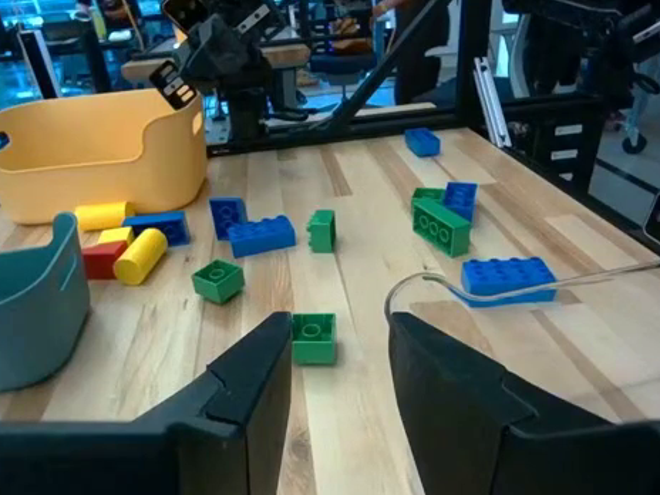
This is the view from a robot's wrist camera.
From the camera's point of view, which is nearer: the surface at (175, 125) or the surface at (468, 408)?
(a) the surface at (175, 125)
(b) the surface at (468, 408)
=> (b) the surface at (468, 408)
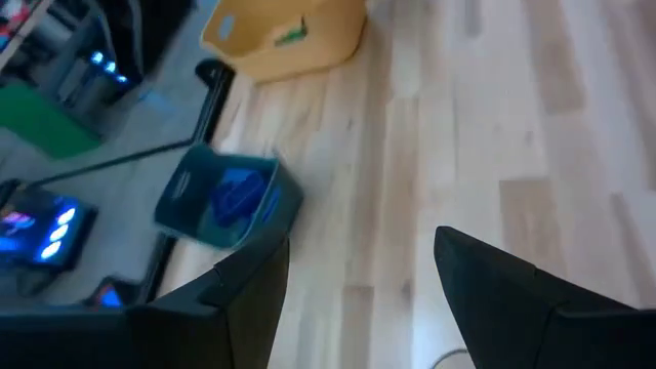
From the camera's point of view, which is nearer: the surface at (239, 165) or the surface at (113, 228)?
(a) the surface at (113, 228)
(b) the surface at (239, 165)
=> (b) the surface at (239, 165)
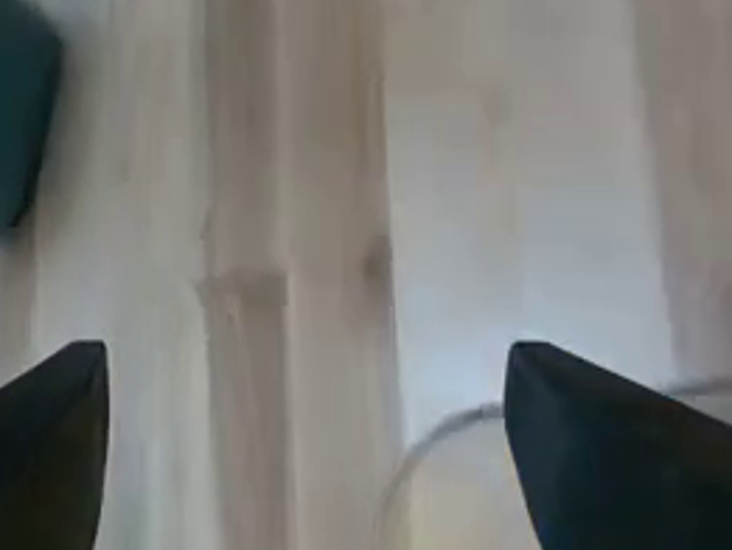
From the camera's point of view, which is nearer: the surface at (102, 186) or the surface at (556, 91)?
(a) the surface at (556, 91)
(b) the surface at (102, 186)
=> (a) the surface at (556, 91)
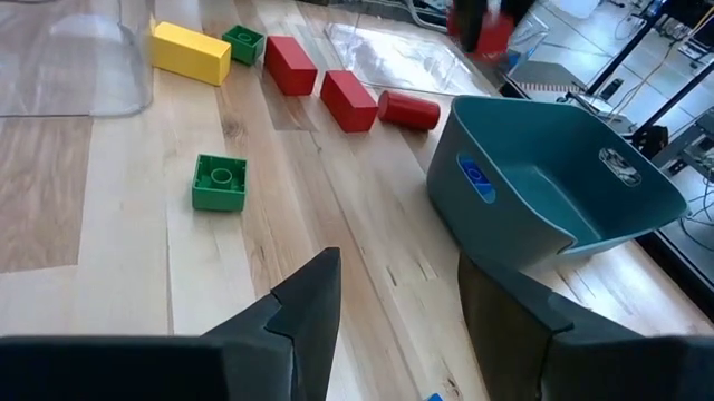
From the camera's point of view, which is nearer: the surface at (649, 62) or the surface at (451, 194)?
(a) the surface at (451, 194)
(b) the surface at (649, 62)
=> (a) the surface at (451, 194)
